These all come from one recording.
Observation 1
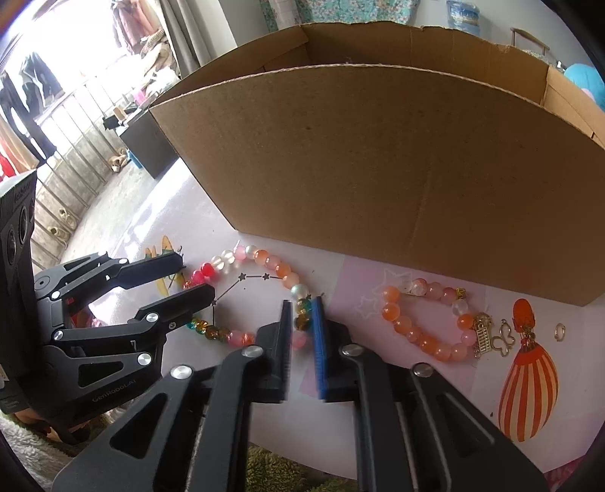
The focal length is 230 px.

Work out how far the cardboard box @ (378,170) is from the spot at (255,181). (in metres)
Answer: 0.064 meters
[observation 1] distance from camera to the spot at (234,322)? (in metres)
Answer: 0.150 meters
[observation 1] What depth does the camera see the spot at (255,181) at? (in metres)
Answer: 0.115 meters
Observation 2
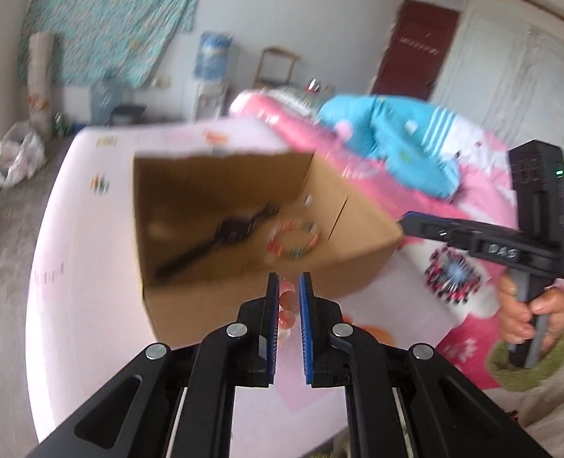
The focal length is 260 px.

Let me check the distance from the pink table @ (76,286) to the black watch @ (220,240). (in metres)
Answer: 0.225 meters
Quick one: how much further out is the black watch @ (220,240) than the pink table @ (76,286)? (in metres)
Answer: 0.132 meters
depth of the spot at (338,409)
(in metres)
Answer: 0.239 meters
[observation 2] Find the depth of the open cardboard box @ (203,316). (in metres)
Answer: 0.215 meters
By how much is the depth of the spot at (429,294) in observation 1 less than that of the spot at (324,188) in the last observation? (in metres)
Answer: 0.327 meters
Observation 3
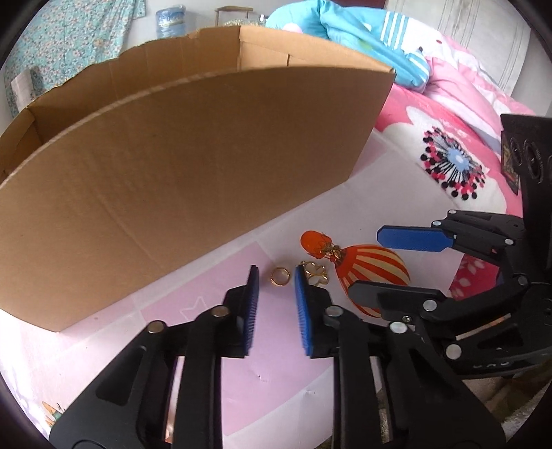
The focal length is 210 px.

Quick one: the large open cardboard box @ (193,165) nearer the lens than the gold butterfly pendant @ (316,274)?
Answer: Yes
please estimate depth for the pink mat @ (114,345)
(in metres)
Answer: 0.095 meters
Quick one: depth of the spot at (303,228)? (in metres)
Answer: 0.165 meters
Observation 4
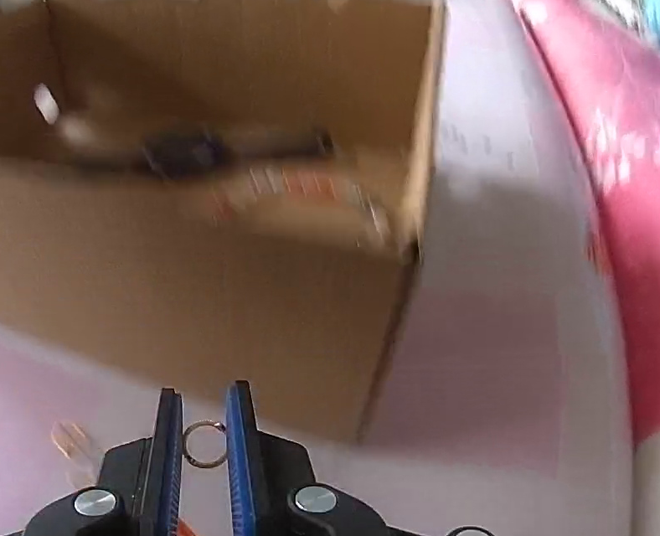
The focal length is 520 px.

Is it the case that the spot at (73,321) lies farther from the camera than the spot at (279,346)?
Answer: Yes
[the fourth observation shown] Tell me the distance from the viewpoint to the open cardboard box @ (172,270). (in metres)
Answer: 0.162 meters
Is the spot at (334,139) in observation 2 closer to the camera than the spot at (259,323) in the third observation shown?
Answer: No
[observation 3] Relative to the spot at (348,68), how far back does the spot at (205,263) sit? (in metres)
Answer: 0.061 meters
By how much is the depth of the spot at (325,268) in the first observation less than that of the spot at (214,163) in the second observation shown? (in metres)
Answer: 0.230 meters
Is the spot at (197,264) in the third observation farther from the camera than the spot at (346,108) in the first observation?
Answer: Yes
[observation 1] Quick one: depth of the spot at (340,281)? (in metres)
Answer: 0.148 meters
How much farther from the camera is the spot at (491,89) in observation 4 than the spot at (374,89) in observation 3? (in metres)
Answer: 0.342 meters
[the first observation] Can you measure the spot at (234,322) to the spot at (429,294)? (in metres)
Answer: 0.130 meters
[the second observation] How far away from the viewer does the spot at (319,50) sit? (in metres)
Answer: 2.104 meters
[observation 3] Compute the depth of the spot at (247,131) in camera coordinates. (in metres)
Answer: 0.079 meters
